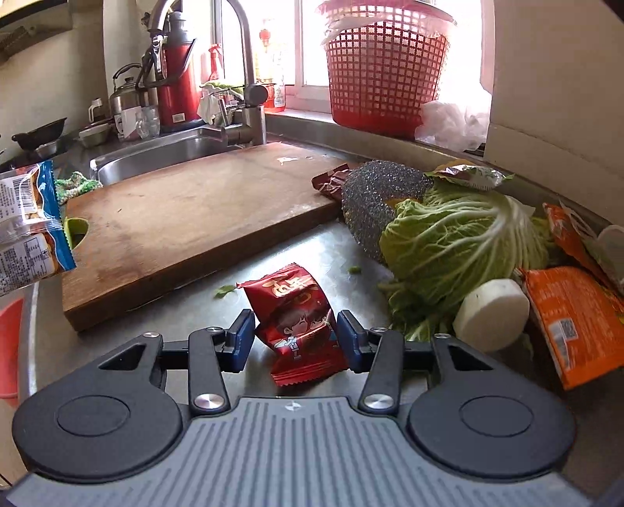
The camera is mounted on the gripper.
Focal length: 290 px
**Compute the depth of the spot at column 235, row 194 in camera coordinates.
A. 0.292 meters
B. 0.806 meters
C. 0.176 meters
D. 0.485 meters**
A.

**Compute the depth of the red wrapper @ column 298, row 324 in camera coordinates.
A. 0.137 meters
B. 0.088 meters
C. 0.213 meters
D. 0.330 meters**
A.

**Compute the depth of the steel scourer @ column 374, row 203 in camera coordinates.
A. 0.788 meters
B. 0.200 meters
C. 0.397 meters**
B.

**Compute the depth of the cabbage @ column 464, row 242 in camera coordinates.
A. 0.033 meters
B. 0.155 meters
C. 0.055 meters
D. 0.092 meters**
B.

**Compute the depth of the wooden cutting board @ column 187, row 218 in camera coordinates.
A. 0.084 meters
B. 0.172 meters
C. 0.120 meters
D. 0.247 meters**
D.

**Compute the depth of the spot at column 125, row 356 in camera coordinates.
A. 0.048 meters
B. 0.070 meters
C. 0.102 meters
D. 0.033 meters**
B.

